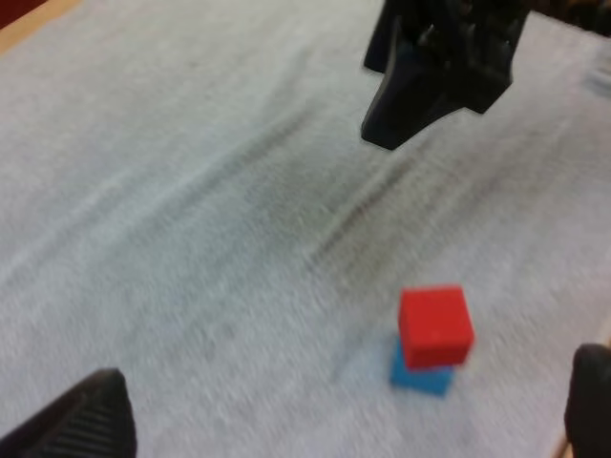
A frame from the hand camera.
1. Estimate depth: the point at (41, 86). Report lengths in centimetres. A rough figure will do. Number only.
54
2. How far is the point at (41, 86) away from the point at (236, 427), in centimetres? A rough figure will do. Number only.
39
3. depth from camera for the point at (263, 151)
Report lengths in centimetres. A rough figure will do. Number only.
48
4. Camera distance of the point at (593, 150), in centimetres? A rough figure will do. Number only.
48
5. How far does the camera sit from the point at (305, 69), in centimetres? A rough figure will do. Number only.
56
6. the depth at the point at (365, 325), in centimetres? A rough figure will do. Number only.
37
